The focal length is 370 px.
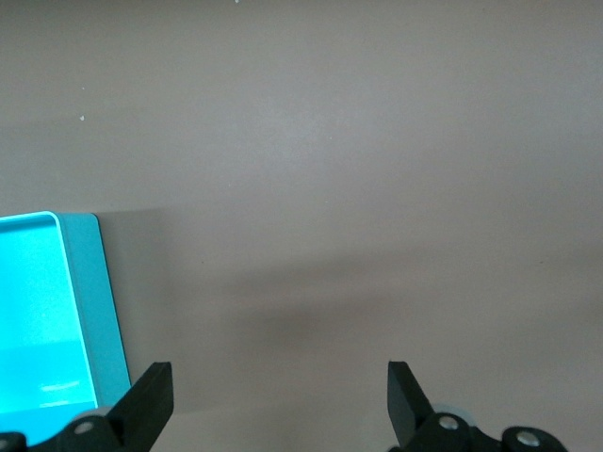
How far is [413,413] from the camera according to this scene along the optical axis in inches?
4.52

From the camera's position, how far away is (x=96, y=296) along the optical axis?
0.514 m

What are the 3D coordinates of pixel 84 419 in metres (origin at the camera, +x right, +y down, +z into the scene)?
(-0.065, 0.056, 0.107)

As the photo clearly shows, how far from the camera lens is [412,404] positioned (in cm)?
11.6

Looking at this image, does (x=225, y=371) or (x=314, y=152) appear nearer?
(x=314, y=152)

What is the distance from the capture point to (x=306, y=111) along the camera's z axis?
533mm

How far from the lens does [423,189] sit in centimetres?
54.7

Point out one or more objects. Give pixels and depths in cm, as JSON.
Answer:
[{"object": "teal tray", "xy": [89, 283], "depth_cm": 50.1}]

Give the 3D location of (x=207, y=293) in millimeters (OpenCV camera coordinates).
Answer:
(-150, 98, 567)

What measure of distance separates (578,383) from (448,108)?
0.489 m

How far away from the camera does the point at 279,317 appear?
0.572 meters

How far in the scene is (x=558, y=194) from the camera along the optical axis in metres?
0.549

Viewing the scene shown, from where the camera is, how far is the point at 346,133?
0.537m

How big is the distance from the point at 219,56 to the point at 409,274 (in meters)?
0.429

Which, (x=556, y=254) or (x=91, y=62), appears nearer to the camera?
(x=91, y=62)

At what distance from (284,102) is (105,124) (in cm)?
26.6

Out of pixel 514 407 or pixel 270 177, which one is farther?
pixel 514 407

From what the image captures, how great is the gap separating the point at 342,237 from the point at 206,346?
0.275m
